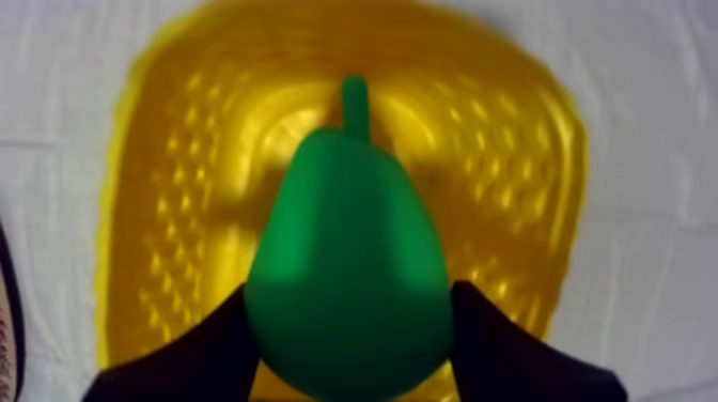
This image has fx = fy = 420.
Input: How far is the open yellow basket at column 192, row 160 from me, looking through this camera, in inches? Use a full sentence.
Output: The distance between the lens and the open yellow basket at column 192, row 160 is 7.0 in.
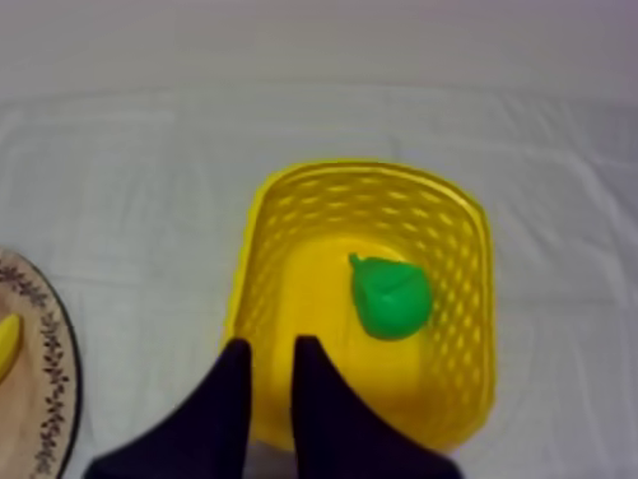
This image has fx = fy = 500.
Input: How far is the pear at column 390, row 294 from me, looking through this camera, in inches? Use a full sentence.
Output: The distance between the lens and the pear at column 390, row 294 is 14.8 in.
